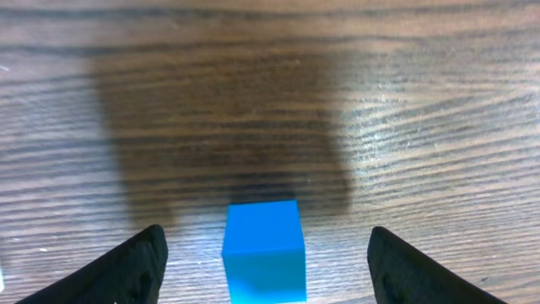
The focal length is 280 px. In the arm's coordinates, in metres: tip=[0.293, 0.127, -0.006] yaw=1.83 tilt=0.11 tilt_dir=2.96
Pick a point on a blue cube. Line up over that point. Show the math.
Blue cube: at (263, 248)
Going straight down, the gripper lands at: (269, 239)
Offset right in the picture ≈ -0.002 m
Offset up in the picture ≈ 0.007 m, after correcting for the viewing angle (in raw pixels, the point is below the landing spot)
Picture right, in the arm's axes = (cos(yaw), sin(yaw)) = (cos(1.83), sin(1.83)) = (-0.256, 0.967)
Picture up, in the arm's axes = (-sin(yaw), cos(yaw)) = (-0.967, -0.256)
Move = offset right · picture right + offset up · picture up = -0.002 · (-0.256, 0.967) + 0.007 · (-0.967, -0.256) = (-0.006, -0.004) m
Target = tip + move = (0.293, 0.127) + (-0.006, -0.004) = (0.287, 0.123) m
Distance to move = √((-0.006)² + (-0.004)²) = 0.007 m
Lined up to begin with (within 0.02 m)? 0.007 < 0.02, so yes
